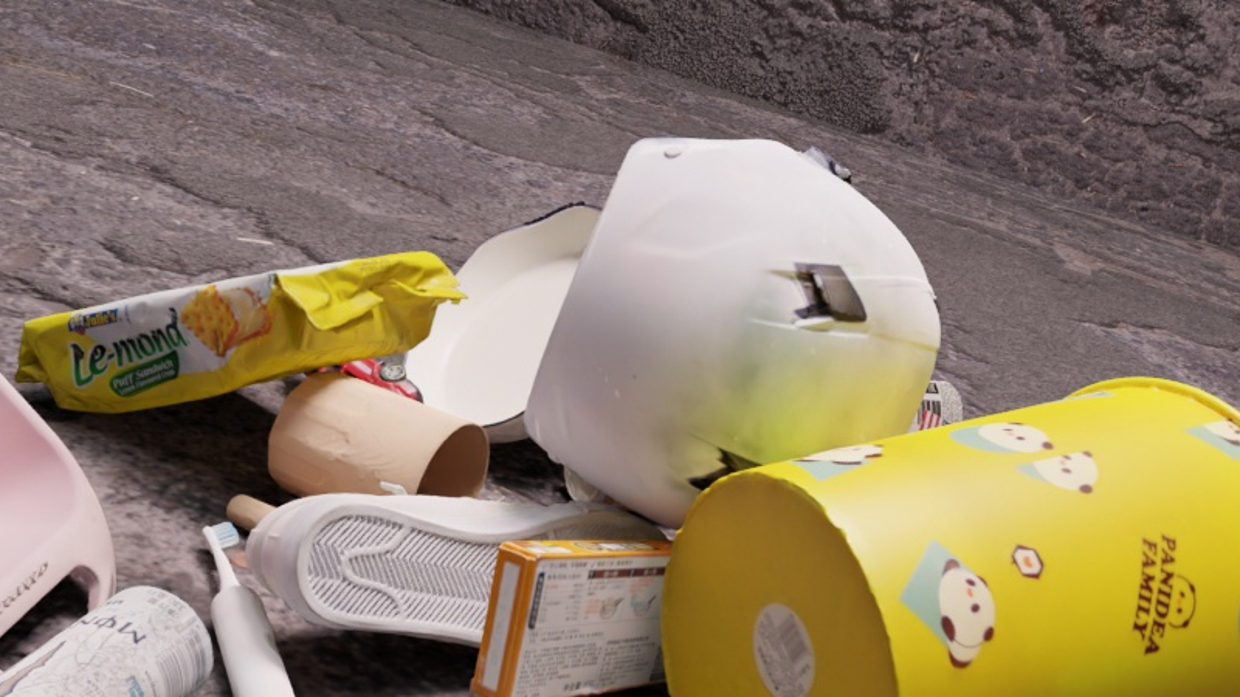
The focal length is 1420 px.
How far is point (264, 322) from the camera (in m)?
0.854
